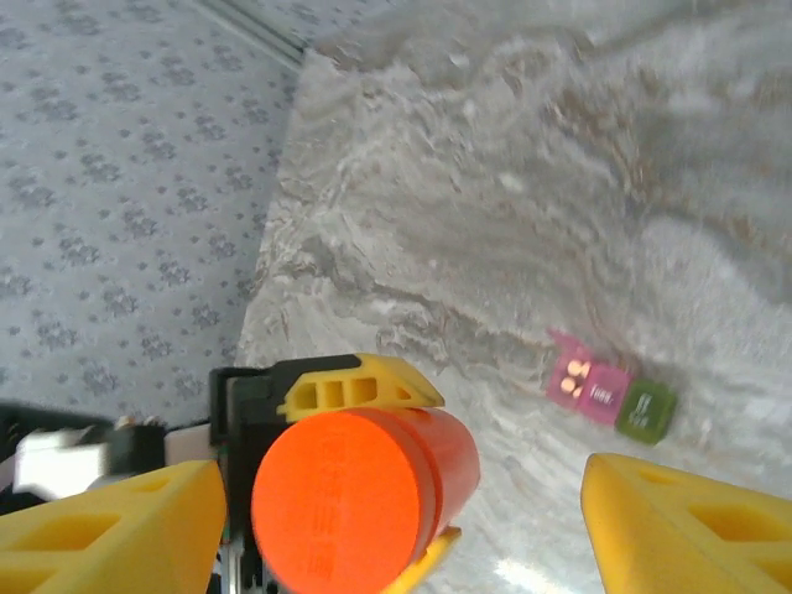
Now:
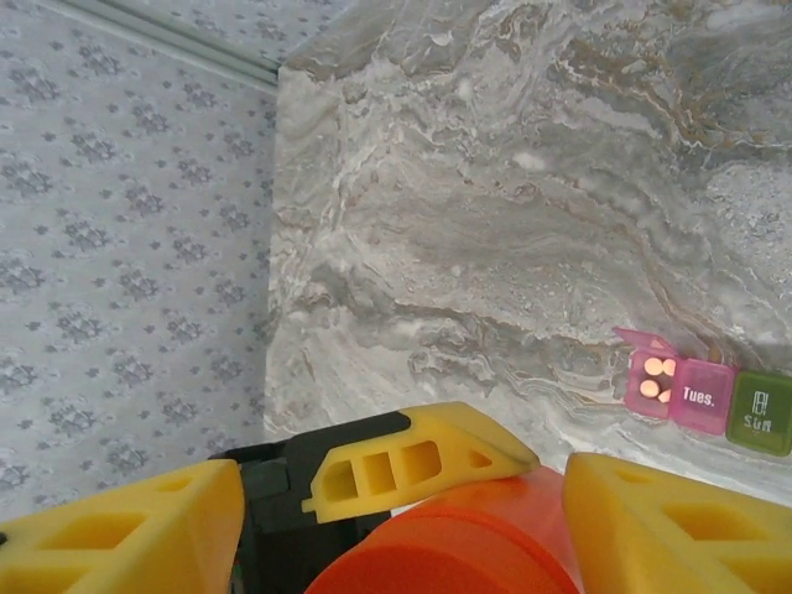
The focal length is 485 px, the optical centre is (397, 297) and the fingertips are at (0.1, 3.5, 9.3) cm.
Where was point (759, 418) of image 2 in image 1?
[639, 416]
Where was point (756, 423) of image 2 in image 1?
[637, 420]
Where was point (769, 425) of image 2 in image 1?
[645, 421]
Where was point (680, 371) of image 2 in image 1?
[591, 374]
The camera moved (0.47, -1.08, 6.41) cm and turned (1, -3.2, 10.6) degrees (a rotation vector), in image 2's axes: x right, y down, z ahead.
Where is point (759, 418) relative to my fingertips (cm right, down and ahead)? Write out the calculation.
In image 1: (639, 416)
Lens distortion: small
Without the rotation = (639, 416) rotated by (-1, 3.2, -10.6) degrees = (694, 378)
Shift in x = 694 - 759 = -65 px
Pixels from centre = 694 - 397 = 297 px
Depth = (focal length × move right - pixels from centre × move ahead) / shift = (485 × 0.47 - 297 × 6.41) / (-65) = (227.95 - 1903.77) / (-65) = -1675.82 / (-65) = 25.8 cm
Right of the camera ≈ 19.5 cm
Down from the camera ≈ 6.5 cm
Offset = (right, down, depth) - fingertips = (19.5, 6.5, 25.8) - (0.1, 3.5, 9.3) = (19.4, 3.0, 16.5) cm
Between the fingers? no
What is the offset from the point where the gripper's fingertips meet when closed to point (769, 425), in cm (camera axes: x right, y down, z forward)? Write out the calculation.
In image 1: (645, 421)
Lens distortion: small
Without the rotation = (645, 421) rotated by (-1, 3.2, -10.6) degrees = (701, 382)
Shift in x = 701 - 769 = -68 px
Pixels from centre = 701 - 397 = 304 px
Depth = (focal length × move right - pixels from centre × move ahead) / shift = (485 × 0.47 - 304 × 6.41) / (-68) = (227.95 - 1948.64) / (-68) = -1720.69 / (-68) = 25.3 cm
Right of the camera ≈ 19.6 cm
Down from the camera ≈ 6.7 cm
Offset = (right, down, depth) - fingertips = (19.6, 6.7, 25.3) - (0.1, 3.5, 9.3) = (19.5, 3.2, 16.0) cm
Between the fingers? no
